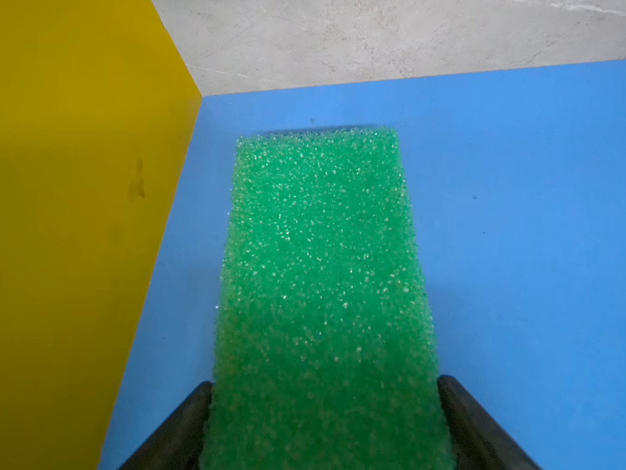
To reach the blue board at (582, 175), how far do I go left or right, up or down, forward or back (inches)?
That's 4.4 inches to the right, 1.9 inches up and 2.4 inches forward.
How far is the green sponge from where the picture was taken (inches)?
About 3.0 inches.
